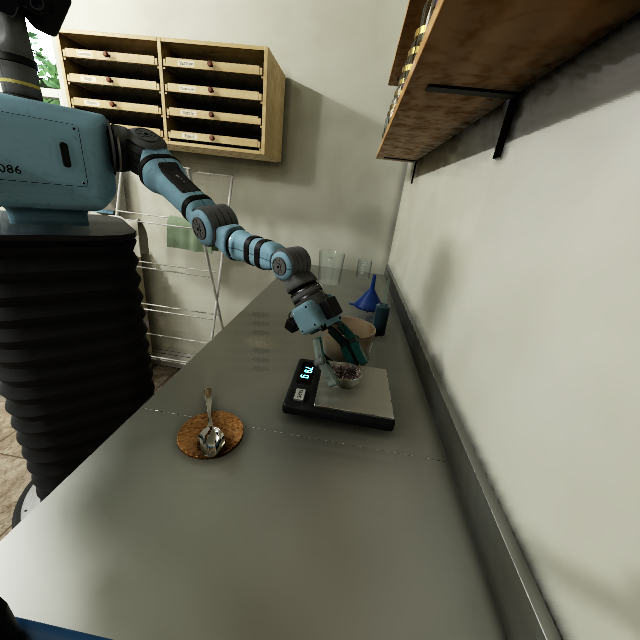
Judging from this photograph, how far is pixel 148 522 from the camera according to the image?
13.65 inches

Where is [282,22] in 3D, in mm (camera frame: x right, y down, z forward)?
(-171, -1354, 1355)

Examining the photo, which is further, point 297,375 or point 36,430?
point 36,430

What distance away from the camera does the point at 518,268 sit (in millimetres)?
390

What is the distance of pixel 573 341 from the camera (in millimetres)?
281

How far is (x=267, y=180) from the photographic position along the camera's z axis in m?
1.612

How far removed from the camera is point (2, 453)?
1.370 m

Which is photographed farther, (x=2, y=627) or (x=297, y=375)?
(x=297, y=375)

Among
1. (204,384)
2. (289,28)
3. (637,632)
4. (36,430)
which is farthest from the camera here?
(289,28)

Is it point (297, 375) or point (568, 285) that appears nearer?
point (568, 285)

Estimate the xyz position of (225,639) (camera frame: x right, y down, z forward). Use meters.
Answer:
(-0.084, 0.284, 0.265)

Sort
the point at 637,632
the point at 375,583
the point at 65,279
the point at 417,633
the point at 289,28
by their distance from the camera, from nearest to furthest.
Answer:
the point at 637,632, the point at 417,633, the point at 375,583, the point at 65,279, the point at 289,28

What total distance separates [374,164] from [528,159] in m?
1.258

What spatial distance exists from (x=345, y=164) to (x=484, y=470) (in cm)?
152.2

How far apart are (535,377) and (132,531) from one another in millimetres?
481

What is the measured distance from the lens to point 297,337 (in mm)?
831

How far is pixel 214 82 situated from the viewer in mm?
1345

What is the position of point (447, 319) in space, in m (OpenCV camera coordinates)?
(0.266, -0.001, 0.621)

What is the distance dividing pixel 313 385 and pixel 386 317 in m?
0.388

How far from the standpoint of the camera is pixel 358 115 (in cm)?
145.3

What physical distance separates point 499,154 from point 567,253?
26.9cm

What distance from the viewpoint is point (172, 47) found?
4.036ft

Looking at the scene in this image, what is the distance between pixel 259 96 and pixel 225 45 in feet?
0.689
